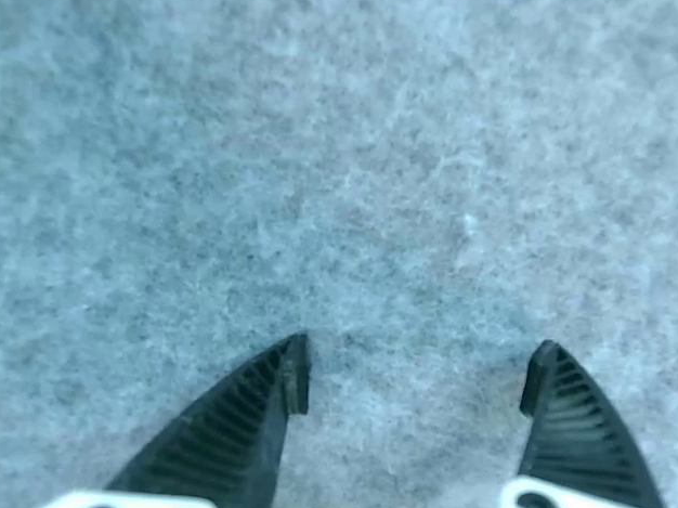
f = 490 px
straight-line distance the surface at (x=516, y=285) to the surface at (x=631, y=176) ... 1.5 in.
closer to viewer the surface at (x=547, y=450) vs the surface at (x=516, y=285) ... The surface at (x=547, y=450).
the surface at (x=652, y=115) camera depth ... 4.6 in.
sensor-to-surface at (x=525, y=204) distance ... 4.6 in.
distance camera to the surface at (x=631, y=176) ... 4.6 in.
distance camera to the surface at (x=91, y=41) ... 4.3 in.
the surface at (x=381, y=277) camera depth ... 4.6 in.
